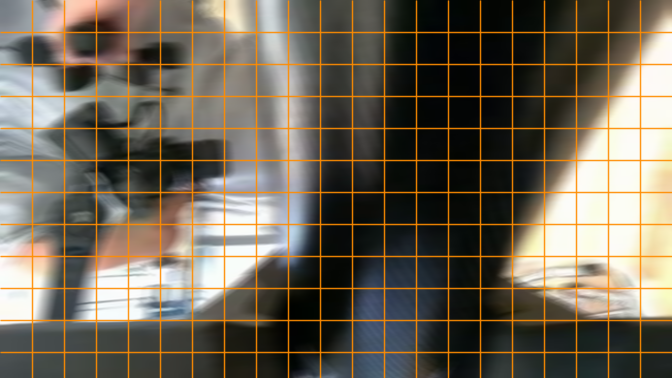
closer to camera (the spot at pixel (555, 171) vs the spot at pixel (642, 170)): spot at pixel (555, 171)
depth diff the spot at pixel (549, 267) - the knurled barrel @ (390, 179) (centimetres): 28.0
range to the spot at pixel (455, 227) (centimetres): 5.1
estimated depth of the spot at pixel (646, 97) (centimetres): 27.3
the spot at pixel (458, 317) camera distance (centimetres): 6.3
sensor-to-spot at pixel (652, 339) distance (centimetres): 3.5
